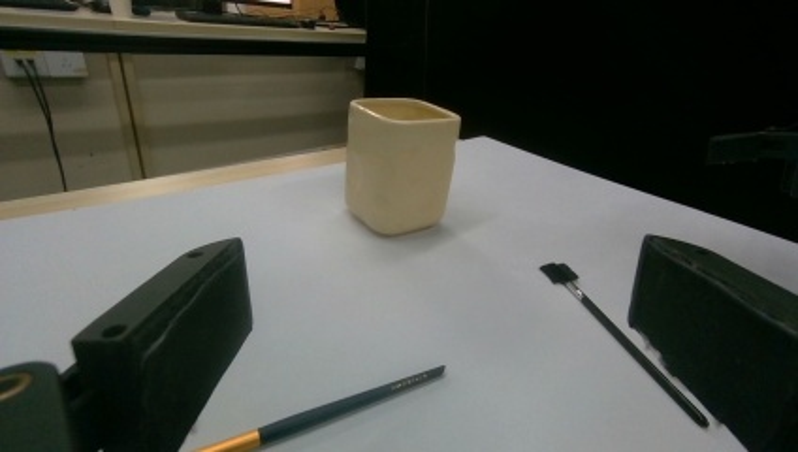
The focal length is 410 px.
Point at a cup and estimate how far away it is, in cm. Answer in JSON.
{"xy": [403, 130], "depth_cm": 33.0}
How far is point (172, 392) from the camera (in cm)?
6.1
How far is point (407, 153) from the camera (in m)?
0.341
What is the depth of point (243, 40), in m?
1.189
